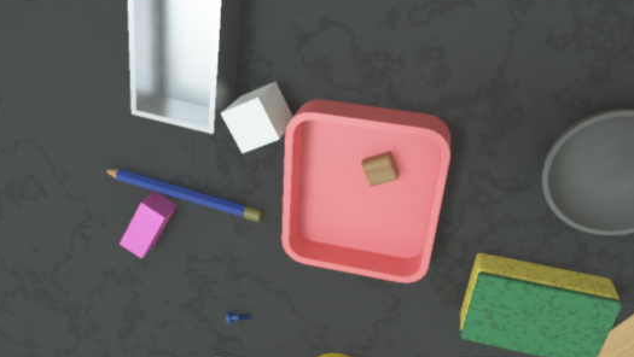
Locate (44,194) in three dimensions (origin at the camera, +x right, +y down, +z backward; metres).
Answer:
(-0.244, 0.015, -0.464)

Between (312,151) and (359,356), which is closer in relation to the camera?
(312,151)

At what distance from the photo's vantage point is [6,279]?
529mm

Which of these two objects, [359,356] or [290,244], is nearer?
[290,244]

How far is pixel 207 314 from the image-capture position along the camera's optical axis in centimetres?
48.4

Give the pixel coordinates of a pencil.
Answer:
(186, 194)

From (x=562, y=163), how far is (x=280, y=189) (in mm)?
201

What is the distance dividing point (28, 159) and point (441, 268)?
0.361 metres

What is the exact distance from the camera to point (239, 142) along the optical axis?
349 mm

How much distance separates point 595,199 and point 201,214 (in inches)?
11.68

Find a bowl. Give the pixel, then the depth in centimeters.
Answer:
(618,171), 33.0 centimeters

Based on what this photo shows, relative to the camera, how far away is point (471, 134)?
34.7cm

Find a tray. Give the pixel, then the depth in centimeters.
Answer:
[344, 197], 38.8 centimeters

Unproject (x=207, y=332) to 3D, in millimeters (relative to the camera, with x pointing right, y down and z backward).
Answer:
(-105, 148, -495)

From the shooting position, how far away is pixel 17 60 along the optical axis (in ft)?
1.335

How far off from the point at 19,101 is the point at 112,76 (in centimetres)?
9.5

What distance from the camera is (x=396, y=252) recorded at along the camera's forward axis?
0.400 meters

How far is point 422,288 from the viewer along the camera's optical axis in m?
0.413

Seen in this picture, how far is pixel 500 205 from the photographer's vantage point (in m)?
0.365

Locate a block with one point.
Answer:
(257, 117)

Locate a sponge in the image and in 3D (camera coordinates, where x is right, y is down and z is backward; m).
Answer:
[539, 309], at (0.156, 0.092, -0.361)
